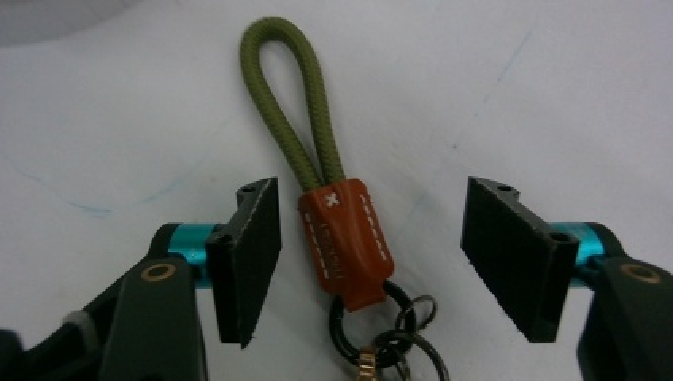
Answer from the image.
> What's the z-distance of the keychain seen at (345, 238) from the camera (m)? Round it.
0.10 m
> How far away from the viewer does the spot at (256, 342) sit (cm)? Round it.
11 cm
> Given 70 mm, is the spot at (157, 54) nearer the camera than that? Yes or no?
no
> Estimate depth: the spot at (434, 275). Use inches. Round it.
5 in
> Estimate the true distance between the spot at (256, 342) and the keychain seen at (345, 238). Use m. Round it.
0.05 m
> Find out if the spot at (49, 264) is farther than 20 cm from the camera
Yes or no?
no
